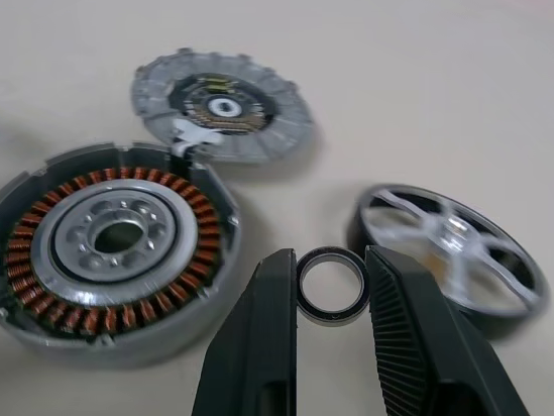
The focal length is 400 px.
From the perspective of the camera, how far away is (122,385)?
0.14 metres

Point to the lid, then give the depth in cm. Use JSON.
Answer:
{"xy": [225, 104], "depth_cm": 20.9}

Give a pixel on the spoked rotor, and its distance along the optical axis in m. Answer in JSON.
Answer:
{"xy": [452, 253], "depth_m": 0.159}

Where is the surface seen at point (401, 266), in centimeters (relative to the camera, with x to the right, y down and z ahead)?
(2.5, 1.2, 8.0)

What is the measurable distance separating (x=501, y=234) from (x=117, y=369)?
165 millimetres

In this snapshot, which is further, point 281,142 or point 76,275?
point 281,142

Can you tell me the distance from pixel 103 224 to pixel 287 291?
104mm

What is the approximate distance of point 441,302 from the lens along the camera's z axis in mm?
68

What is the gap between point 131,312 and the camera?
131 mm

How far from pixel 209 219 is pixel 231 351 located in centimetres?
9.8

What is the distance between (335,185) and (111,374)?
132mm

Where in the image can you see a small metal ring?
(331, 284)

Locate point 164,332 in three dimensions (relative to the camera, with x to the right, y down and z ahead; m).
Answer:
(-0.036, 0.040, 0.129)

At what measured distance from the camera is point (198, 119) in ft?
0.63

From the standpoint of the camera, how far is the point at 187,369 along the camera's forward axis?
142 mm

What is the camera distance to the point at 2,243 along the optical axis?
5.58 inches

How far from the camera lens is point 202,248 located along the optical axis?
5.95 inches

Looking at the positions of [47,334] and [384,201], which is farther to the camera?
[384,201]

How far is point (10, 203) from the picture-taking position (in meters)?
0.15

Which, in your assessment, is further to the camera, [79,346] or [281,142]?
[281,142]
